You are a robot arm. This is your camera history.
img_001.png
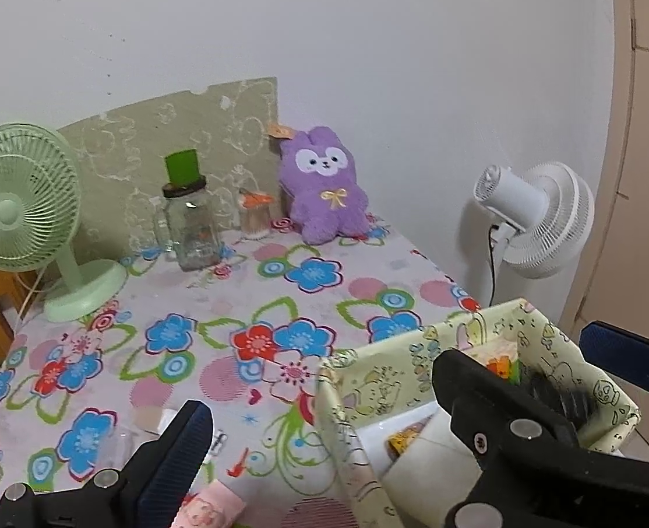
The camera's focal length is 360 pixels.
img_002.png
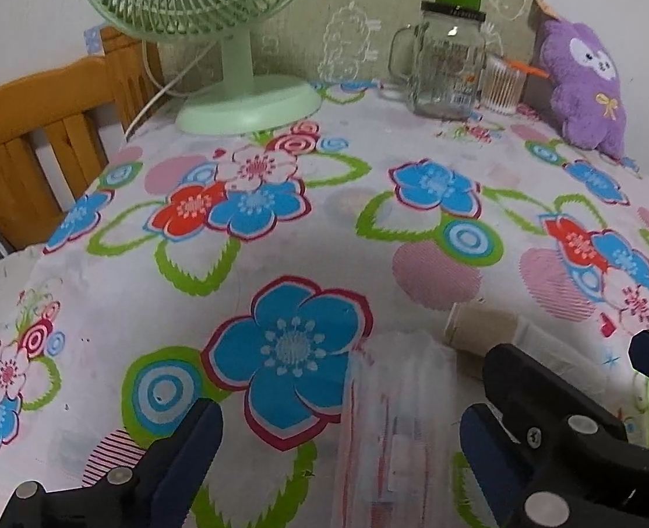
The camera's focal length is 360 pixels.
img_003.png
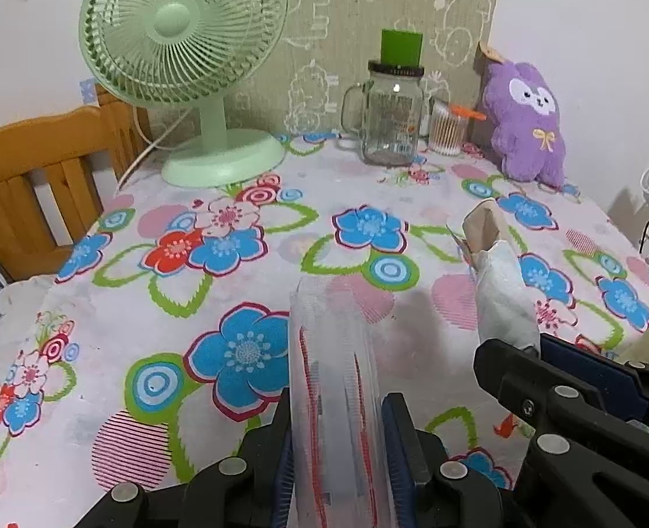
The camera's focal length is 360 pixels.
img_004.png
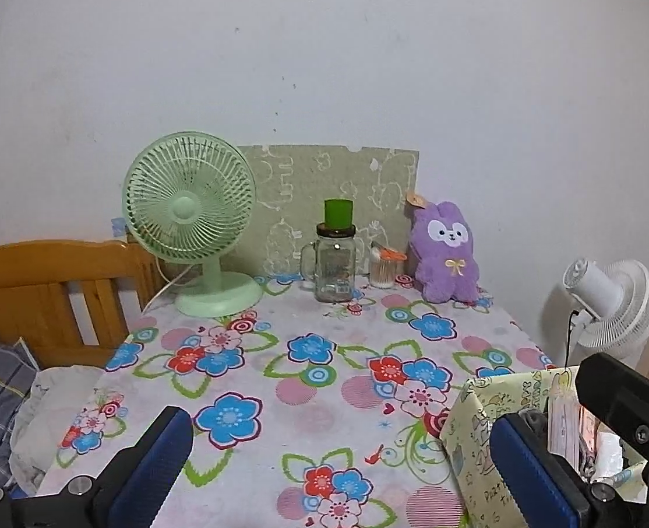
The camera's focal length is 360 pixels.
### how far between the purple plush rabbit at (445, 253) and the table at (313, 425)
Approximately 437 mm.

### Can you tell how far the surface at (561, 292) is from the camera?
It's 869 mm away.

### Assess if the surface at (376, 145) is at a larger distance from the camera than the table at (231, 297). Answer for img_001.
Yes

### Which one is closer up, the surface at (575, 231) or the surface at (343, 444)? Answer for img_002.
That would be the surface at (343, 444).

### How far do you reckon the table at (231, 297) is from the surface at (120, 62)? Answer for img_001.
The distance is about 461 mm.

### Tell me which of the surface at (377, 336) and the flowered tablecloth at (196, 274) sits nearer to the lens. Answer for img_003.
The surface at (377, 336), I think.

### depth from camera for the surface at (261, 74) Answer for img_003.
Somewhere near 503 mm.

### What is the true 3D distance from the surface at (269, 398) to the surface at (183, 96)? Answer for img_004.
I'd say 602 mm.

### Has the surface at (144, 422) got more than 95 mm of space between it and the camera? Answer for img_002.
Yes

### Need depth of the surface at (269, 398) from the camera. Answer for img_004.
Maybe 423 mm.

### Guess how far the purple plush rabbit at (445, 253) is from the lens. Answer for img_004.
About 674 mm from the camera.

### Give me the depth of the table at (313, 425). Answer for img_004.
380 mm or so.

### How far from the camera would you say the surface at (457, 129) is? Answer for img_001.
Close to 751 mm.

